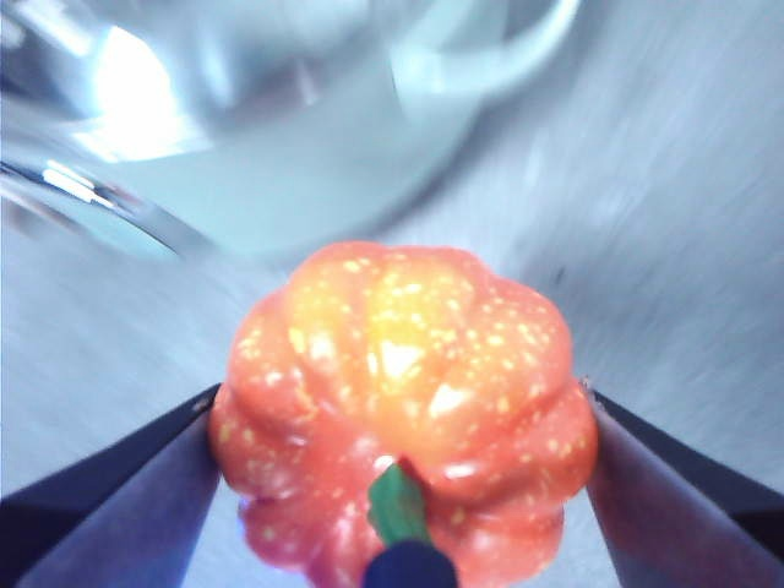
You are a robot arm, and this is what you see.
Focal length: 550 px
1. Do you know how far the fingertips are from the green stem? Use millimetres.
About 49 millimetres
